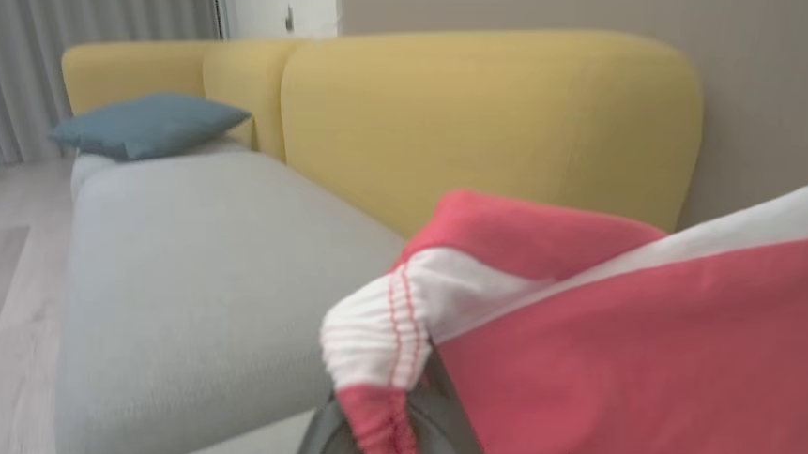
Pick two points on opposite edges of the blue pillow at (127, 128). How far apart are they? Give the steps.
Actual size ≈ 62.5 cm
Edges: (54, 140), (247, 111)
Size in the image = sqrt((247 - 54)^2 + (140 - 111)^2) = 195 px
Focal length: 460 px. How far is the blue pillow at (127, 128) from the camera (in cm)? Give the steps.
Distance = focal length * actual size / size in the image = 460 * 62.5 / 195 = 147.4 cm
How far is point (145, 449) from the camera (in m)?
0.466
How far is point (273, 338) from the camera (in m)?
0.551
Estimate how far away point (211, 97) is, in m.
2.202
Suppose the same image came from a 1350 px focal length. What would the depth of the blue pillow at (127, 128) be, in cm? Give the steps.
Distance = focal length * actual size / size in the image = 1350 * 62.5 / 195 = 432.7 cm
